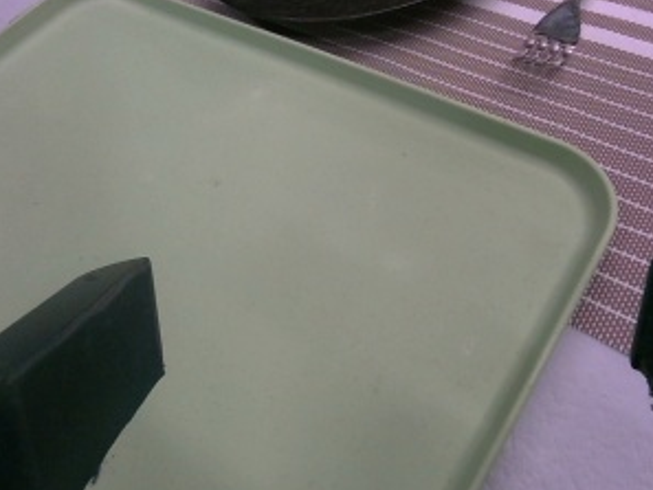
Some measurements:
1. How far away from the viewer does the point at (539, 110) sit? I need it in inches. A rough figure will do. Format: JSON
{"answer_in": 9}
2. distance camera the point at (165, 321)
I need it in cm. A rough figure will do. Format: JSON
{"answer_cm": 21}
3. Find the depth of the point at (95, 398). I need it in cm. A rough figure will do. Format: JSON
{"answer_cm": 7}
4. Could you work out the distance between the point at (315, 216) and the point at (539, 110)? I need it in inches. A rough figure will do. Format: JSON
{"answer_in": 5}
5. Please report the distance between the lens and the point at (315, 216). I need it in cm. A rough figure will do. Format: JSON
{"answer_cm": 22}
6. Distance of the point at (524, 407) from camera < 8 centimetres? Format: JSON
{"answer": false}
